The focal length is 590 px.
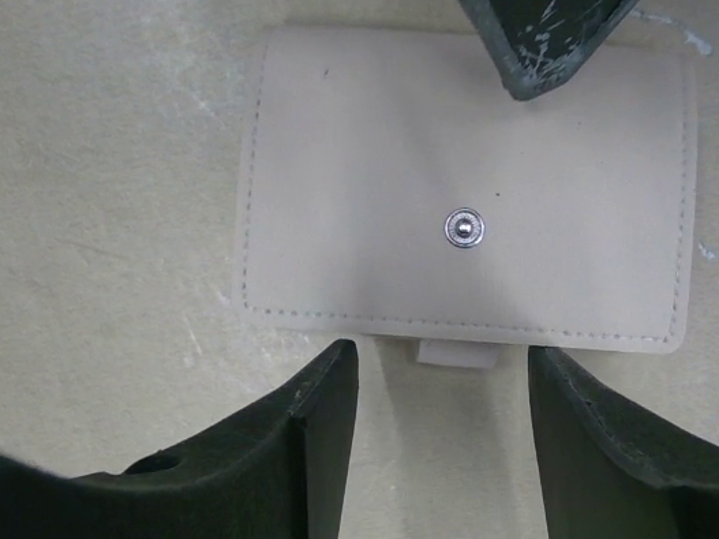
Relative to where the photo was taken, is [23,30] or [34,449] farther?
[34,449]

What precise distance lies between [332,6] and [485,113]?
2.03 inches

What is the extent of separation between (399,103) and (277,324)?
0.201ft

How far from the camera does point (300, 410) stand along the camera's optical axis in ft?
0.322

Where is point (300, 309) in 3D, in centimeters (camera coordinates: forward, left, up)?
(14.8, 1.4, -1.0)

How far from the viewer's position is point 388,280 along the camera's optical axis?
14.1 centimetres

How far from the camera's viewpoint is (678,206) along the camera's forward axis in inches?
4.98

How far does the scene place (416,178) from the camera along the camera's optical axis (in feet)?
0.458

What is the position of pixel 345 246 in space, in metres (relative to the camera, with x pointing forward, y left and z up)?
(0.144, 0.003, 0.005)

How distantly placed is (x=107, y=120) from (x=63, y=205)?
1.07 inches

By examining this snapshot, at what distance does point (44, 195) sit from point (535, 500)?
6.54 inches

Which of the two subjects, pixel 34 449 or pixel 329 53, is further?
pixel 34 449

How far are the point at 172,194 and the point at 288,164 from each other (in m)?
0.044

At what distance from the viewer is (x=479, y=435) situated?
0.171m

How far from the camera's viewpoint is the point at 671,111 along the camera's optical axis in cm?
12.9

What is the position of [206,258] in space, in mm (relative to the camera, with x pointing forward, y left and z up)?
(174, 42, 3)

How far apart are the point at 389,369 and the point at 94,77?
0.112 meters

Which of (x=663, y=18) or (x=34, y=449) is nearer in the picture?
(x=663, y=18)

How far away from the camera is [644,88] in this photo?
0.131 metres

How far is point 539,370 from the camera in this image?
0.124 m

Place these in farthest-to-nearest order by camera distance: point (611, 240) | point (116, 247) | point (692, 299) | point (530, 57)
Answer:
point (116, 247), point (692, 299), point (611, 240), point (530, 57)

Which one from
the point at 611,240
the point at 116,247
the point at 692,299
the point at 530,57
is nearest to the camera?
the point at 530,57

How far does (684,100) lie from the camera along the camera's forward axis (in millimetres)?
130
